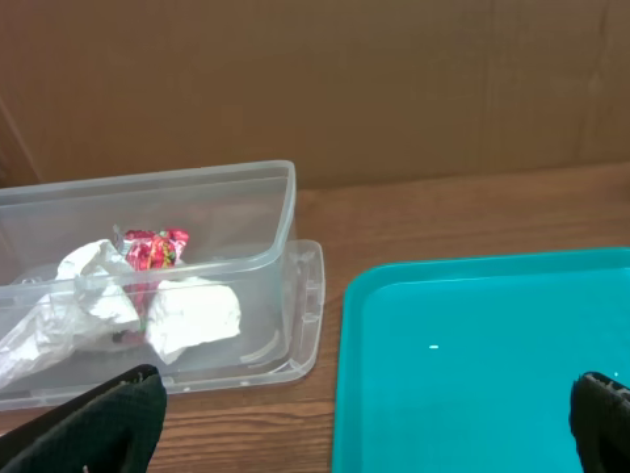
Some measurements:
### Q: lateral offset of the tray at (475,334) from the end effector's fingertips.
Right by 8.3 cm

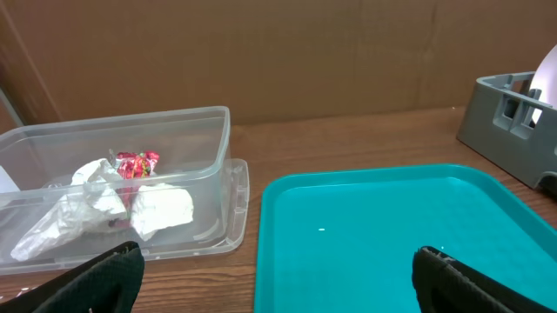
### Q: lateral offset of the tray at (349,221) from the end effector's fingertips.
Right by 8.3 cm

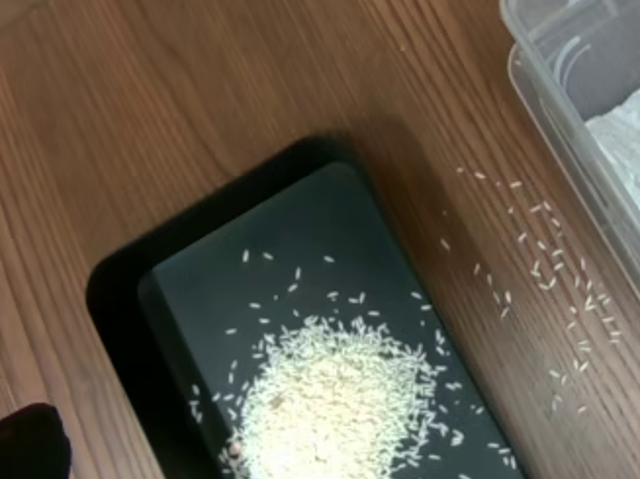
### Q: lateral offset of the black tray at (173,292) from the end effector's fingertips.
Left by 12.9 cm

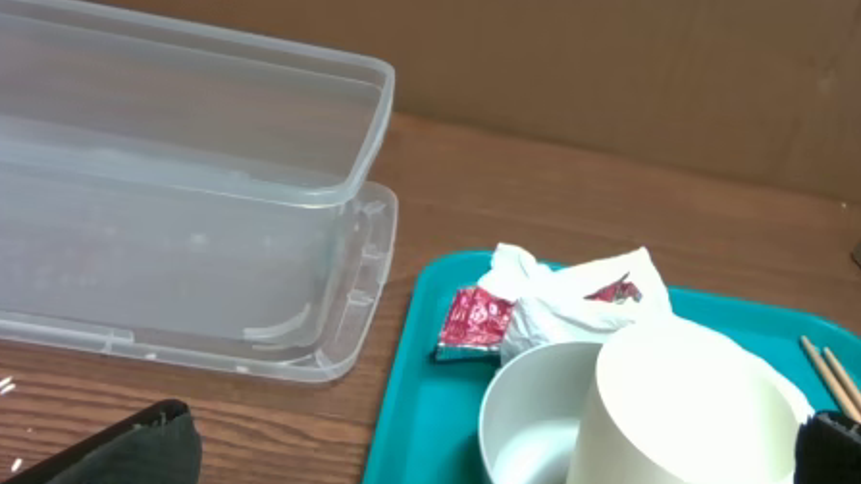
### Q: lateral offset of the white napkin at (557,317) from the end effector's fingertips.
Right by 3.0 cm

